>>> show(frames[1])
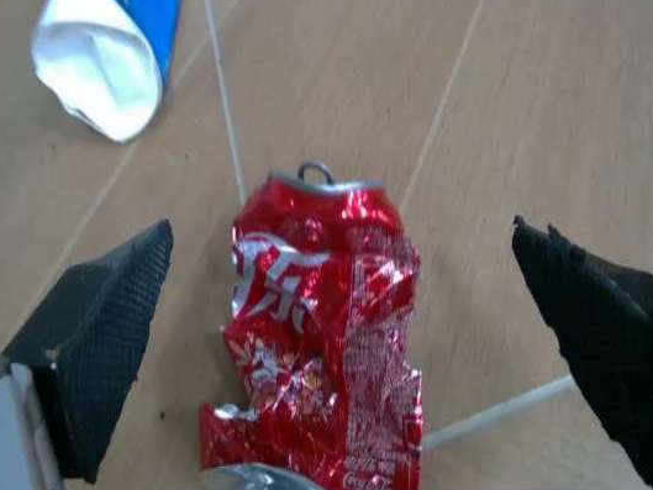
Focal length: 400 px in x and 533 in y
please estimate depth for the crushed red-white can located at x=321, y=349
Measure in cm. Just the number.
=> 15.8
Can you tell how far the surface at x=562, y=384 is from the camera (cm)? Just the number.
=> 17.1
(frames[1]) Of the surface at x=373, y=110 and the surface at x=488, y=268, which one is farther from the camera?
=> surface at x=373, y=110
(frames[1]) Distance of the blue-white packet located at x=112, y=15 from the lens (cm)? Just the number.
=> 19.0
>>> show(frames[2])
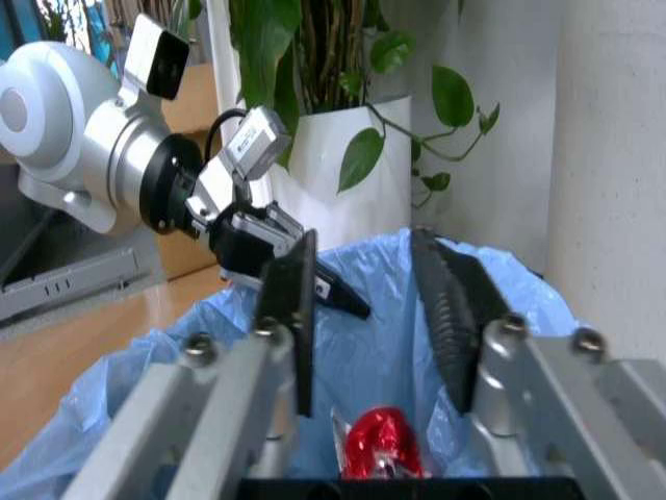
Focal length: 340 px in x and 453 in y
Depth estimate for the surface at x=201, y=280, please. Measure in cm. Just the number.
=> 122.5
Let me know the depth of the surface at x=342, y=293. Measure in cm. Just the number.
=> 28.7
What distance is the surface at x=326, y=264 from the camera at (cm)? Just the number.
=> 29.6
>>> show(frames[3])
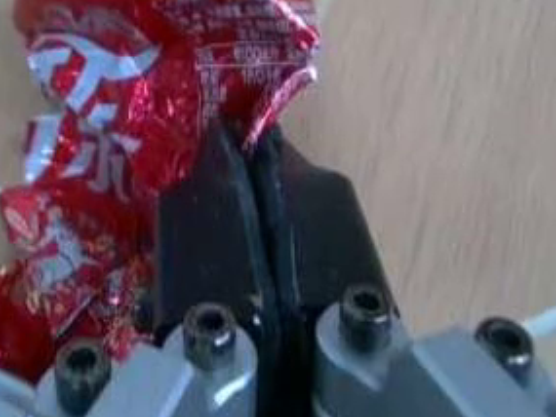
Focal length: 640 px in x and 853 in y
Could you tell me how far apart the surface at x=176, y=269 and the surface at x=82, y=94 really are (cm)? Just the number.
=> 4.7
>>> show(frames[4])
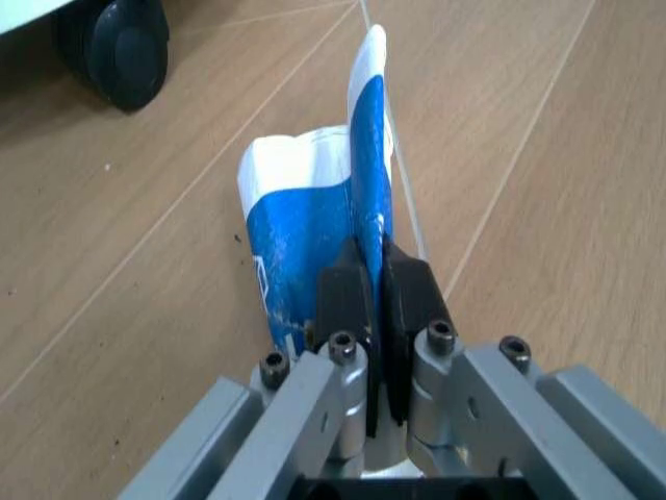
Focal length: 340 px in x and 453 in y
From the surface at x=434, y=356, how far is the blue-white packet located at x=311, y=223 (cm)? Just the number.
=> 8.2
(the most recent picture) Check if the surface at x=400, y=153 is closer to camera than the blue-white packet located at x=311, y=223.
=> no
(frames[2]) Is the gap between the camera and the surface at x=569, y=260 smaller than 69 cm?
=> yes
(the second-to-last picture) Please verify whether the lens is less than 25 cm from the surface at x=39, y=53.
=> yes
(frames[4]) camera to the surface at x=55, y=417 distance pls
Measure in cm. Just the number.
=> 15.0
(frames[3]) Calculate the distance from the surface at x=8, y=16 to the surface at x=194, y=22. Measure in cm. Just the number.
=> 7.7
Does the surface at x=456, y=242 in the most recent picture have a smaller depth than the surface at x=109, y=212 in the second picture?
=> yes
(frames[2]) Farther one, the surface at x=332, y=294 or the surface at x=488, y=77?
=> surface at x=488, y=77
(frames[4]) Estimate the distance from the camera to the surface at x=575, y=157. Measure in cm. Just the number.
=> 18.3
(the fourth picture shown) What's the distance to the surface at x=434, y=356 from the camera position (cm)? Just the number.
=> 8.6
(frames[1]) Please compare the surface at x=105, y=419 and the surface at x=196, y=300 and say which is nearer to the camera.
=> surface at x=105, y=419
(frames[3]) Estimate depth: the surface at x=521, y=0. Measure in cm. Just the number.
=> 17.5
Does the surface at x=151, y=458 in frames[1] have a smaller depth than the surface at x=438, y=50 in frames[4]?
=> yes
